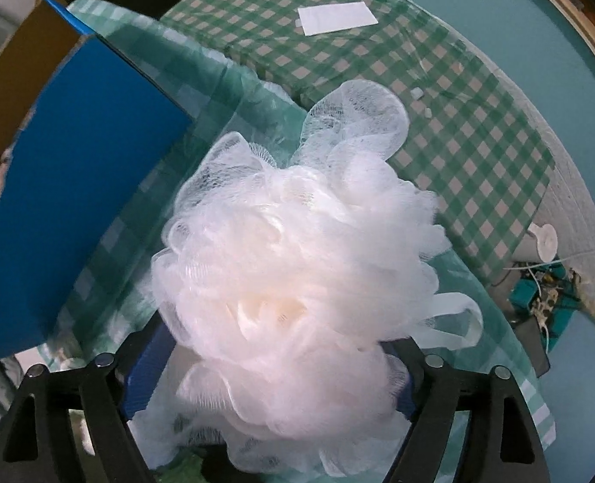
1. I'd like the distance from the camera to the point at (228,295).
The depth is 80 mm.
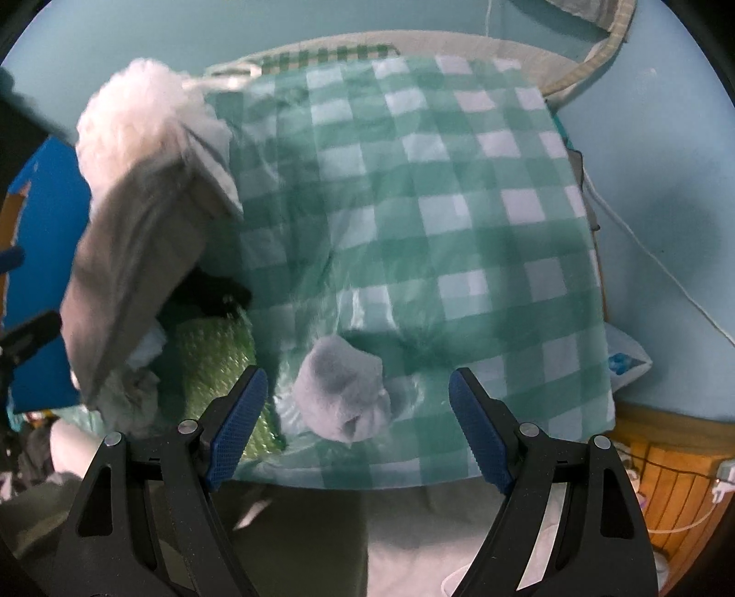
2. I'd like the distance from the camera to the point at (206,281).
The depth is 176 mm.
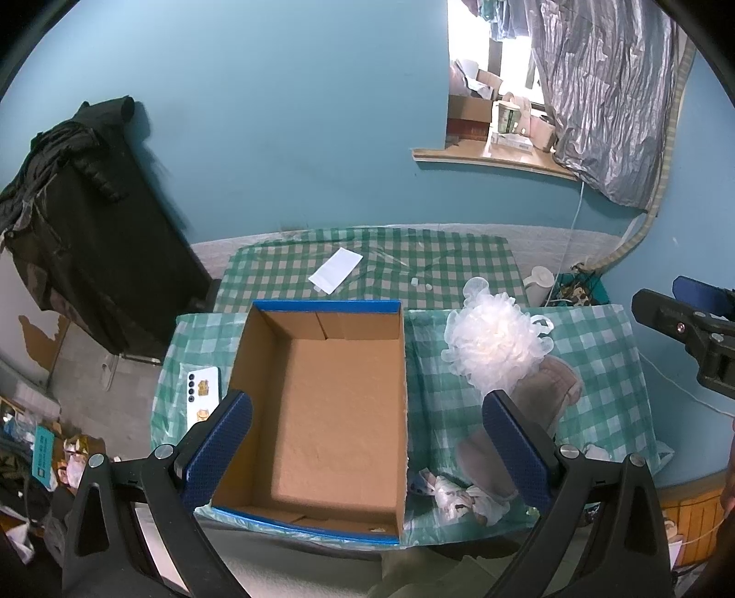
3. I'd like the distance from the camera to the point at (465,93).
The depth is 691 mm.
